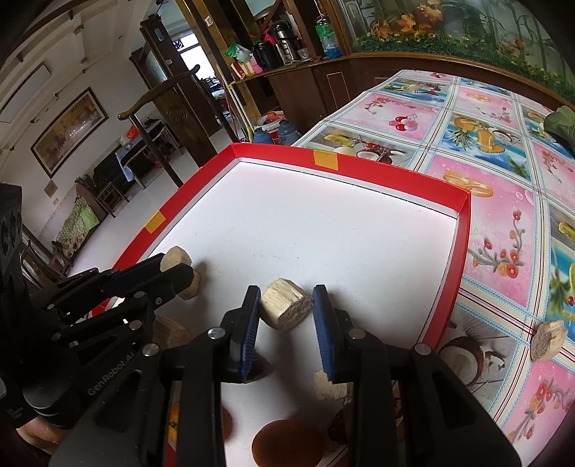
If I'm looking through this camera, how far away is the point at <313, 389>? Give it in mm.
~98mm

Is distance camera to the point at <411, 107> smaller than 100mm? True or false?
False

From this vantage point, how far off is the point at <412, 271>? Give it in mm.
~121mm

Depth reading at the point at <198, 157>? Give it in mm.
~968mm

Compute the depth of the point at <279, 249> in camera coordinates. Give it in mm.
~164mm

